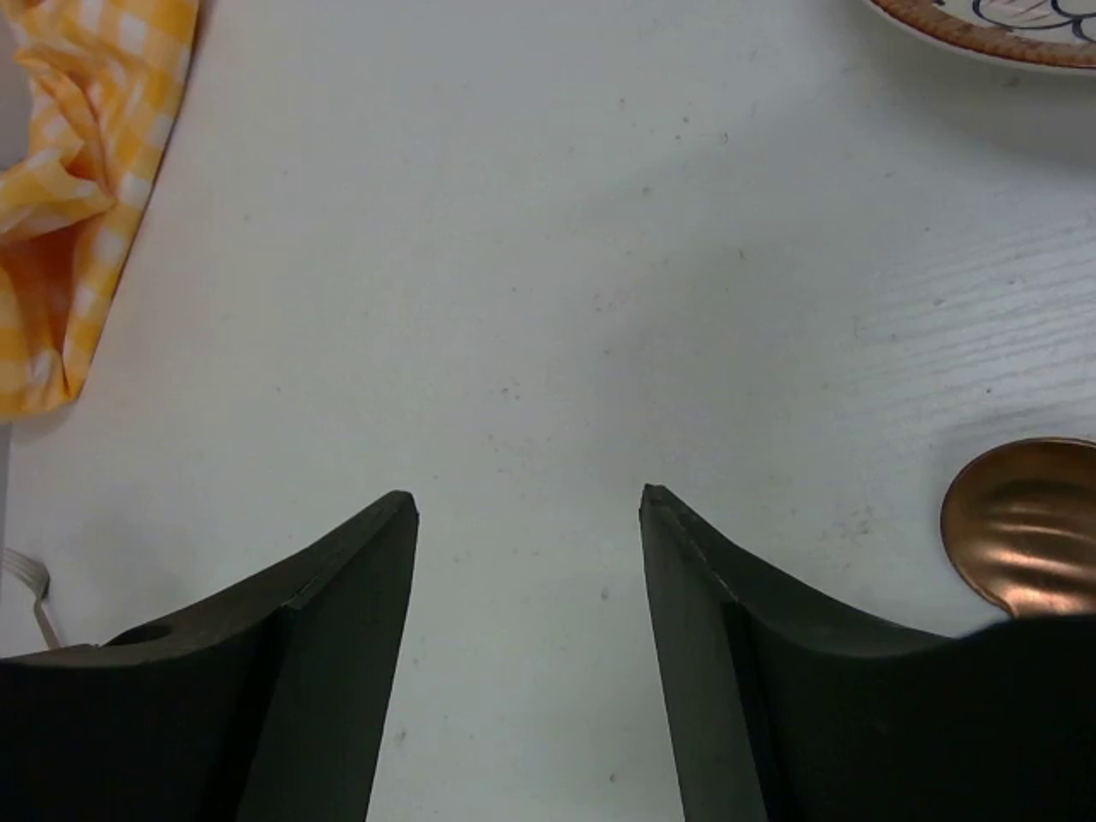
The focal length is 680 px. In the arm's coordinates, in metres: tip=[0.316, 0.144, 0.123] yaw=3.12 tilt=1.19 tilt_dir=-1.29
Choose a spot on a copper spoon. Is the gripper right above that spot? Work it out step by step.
Copper spoon: at (1018, 518)
Where the gripper would land: (710, 520)
Gap right in the picture: about 0.085 m
Gap up in the picture: about -0.003 m
Picture right, in the arm's axes = (cos(yaw), sin(yaw)) = (cos(3.12), sin(3.12)) = (-1.000, 0.022)
Picture up, in the arm's axes = (-sin(yaw), cos(yaw)) = (-0.022, -1.000)
Move = gap right * picture right + gap up * picture up = 0.085 * (-1.000, 0.022) + (-0.003) * (-0.022, -1.000) = (-0.085, 0.005) m
New position = tip + move = (0.316, 0.144) + (-0.085, 0.005) = (0.231, 0.149) m
Distance to move = sqrt((-0.085)^2 + 0.005^2) = 0.085 m
Lined up (within 0.02 m)? 0.085 >= 0.02, so no
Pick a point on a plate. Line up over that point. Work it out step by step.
Plate: at (1048, 35)
Where the gripper would land: (710, 520)
Gap right in the picture: about 0.108 m
Gap up in the picture: about 0.115 m
Picture right, in the arm's axes = (cos(yaw), sin(yaw)) = (cos(3.12), sin(3.12)) = (-1.000, 0.022)
Picture up, in the arm's axes = (-sin(yaw), cos(yaw)) = (-0.022, -1.000)
Move = gap right * picture right + gap up * picture up = 0.108 * (-1.000, 0.022) + 0.115 * (-0.022, -1.000) = (-0.111, -0.113) m
New position = tip + move = (0.316, 0.144) + (-0.111, -0.113) = (0.205, 0.031) m
Distance to move = sqrt((-0.111)^2 + (-0.113)^2) = 0.158 m
Lined up before moving (within 0.02 m)? 0.158 >= 0.02, so no
